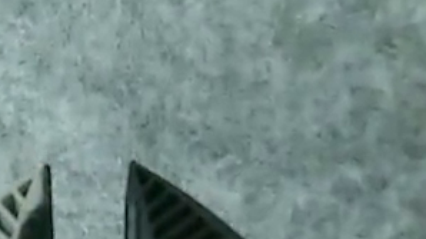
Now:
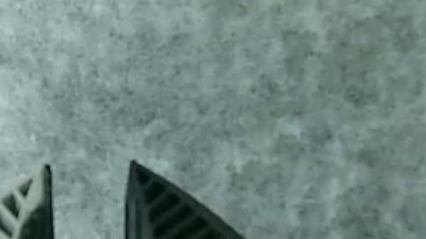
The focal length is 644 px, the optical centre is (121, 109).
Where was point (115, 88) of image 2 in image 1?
[194, 122]
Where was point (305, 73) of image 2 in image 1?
[367, 125]
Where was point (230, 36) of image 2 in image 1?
[303, 86]
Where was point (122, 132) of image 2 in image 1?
[197, 162]
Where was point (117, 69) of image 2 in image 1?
[199, 105]
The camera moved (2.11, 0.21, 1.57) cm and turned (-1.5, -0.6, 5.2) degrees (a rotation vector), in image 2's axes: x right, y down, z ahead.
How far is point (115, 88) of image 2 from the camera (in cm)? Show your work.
In image 1: (194, 122)
Lens distortion: small
With the camera's turn undone = (194, 122) rotated by (1.5, 0.6, -5.2) degrees = (201, 98)
Disparity in x = 201 - 115 = 86 px
Pixels from centre = 201 - 121 = 80 px
Depth = (focal length * move right - pixels from centre * move ahead) / disparity = (644 * 2.11 - 80 * 1.57) / 86 = (1358.84 - 125.6) / 86 = 1233.24 / 86 = 14.3 cm
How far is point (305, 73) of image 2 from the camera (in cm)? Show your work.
In image 1: (367, 125)
Lens distortion: small
With the camera's turn undone = (367, 125) rotated by (1.5, 0.6, -5.2) degrees = (374, 85)
Disparity in x = 374 - 305 = 69 px
Pixels from centre = 374 - 121 = 253 px
Depth = (focal length * move right - pixels from centre * move ahead) / disparity = (644 * 2.11 - 253 * 1.57) / 69 = (1358.84 - 397.21) / 69 = 961.63 / 69 = 13.9 cm
